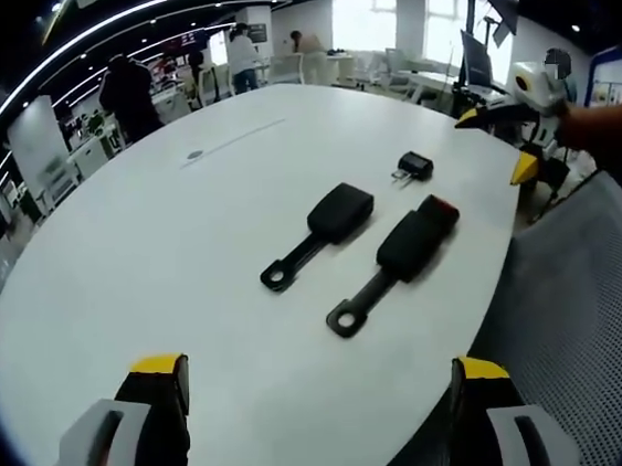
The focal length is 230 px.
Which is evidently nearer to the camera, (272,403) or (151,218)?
(272,403)

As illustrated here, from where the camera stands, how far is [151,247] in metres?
0.273

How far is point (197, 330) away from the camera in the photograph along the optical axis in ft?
0.639

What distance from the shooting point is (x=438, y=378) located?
0.150m

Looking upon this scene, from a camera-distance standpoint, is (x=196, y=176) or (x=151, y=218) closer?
(x=151, y=218)

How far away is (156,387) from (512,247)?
0.403 m

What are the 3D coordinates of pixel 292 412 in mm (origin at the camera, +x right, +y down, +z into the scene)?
(-16, 140, 144)

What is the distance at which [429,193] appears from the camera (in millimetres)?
313

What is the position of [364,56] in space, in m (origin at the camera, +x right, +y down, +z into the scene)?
(0.814, -2.828, 2.896)

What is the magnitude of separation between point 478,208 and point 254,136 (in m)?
0.459

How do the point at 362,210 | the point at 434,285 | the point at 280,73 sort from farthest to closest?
the point at 280,73 > the point at 362,210 > the point at 434,285

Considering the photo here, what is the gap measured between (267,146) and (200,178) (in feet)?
0.476

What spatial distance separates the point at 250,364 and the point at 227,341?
1.26 inches

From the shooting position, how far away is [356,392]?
153mm

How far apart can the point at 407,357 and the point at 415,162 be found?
0.953 ft

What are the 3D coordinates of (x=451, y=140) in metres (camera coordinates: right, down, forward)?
(0.329, -0.224, 0.453)

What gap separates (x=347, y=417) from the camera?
13.9 cm

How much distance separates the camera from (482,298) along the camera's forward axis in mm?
195

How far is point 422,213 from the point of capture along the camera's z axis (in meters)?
0.248

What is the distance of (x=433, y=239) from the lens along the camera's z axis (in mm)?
221

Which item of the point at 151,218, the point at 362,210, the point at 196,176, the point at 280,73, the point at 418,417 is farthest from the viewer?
the point at 280,73

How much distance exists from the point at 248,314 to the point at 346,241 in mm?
131

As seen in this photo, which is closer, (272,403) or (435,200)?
(272,403)
